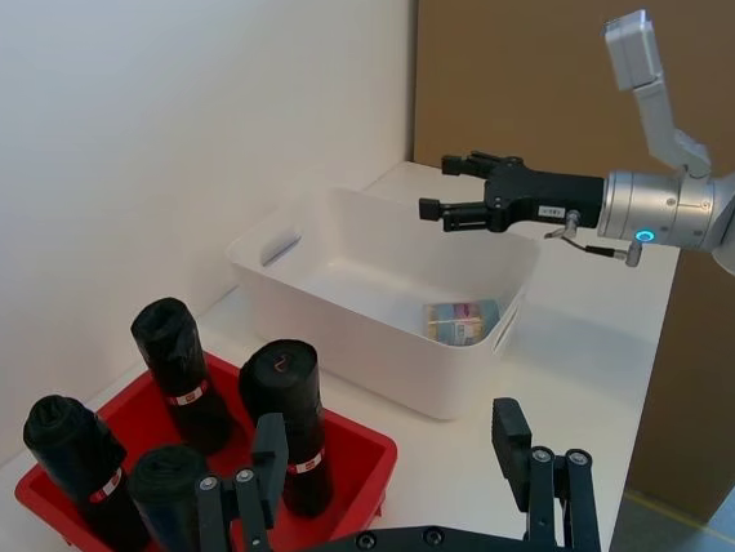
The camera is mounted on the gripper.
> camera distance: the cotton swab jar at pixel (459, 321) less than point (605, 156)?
Yes.
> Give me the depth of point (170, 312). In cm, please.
It's 39.4cm away.
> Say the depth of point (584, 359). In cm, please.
The camera is 56.2cm from point (584, 359).
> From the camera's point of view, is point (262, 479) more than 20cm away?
No.
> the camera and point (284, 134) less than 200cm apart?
Yes.
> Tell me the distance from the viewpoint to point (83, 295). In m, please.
Approximately 0.488m.
